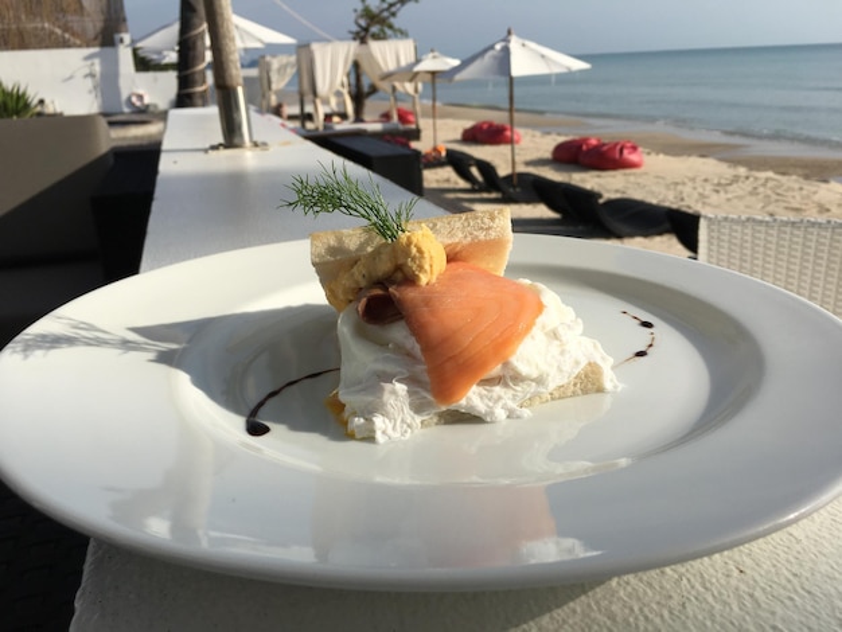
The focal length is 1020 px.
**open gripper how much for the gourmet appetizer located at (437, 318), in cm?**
about 8.8 centimetres

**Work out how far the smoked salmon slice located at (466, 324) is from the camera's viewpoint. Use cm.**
about 32.5 centimetres

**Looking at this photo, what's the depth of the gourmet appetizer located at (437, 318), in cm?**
about 32.5 centimetres

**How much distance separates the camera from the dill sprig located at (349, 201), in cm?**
about 38.8 centimetres

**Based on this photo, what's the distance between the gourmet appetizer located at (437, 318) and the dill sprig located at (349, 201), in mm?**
about 84 millimetres

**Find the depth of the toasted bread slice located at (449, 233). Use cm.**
about 36.3 centimetres

